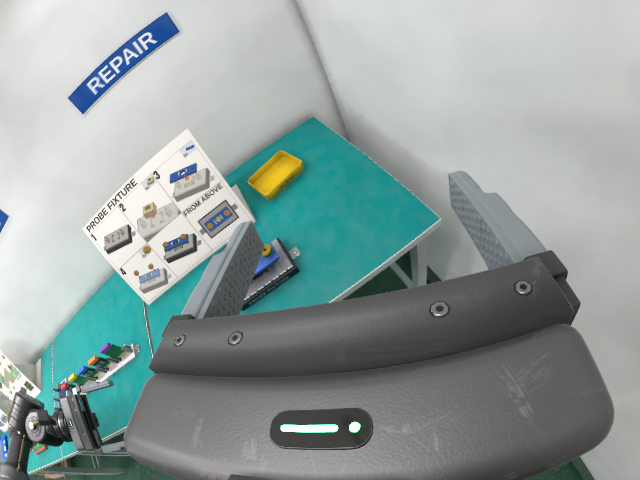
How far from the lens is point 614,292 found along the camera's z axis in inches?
10.83

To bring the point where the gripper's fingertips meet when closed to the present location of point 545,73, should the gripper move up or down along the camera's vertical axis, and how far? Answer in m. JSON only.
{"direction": "up", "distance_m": 0.192}

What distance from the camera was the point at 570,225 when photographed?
32.9 centimetres

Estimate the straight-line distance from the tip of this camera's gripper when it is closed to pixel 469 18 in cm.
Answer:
36.8

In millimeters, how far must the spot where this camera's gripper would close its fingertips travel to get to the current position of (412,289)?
92

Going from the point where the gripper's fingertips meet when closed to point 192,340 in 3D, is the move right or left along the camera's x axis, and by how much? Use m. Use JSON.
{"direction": "left", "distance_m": 0.053}

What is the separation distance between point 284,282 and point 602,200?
60.9 centimetres

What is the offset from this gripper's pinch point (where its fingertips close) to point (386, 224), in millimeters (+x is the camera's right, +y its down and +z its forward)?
(127, -18, 444)

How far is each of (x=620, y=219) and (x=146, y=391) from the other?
19.29 inches

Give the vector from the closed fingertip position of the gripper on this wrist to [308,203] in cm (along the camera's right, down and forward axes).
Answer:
(-4.5, -7.6, 54.7)

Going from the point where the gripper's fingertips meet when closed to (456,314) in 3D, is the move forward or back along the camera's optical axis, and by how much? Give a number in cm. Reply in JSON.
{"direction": "back", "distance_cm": 9.8}

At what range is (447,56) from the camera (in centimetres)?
36.0

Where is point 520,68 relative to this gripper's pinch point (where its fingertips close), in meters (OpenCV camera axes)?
(0.250, -0.212, 0.105)

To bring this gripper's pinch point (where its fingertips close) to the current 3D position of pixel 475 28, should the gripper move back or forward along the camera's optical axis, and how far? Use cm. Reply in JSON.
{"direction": "forward", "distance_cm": 11.9}

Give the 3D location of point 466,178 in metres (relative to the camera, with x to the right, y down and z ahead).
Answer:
(0.071, -0.030, 0.121)

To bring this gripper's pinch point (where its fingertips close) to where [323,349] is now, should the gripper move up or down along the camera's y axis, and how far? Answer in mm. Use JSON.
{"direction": "down", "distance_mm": 39}

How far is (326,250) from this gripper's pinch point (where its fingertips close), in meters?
0.46

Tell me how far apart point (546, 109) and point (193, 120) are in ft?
2.73

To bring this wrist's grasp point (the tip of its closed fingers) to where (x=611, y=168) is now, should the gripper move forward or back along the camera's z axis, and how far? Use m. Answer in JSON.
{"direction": "forward", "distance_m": 0.055}

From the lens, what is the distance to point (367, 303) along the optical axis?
64mm
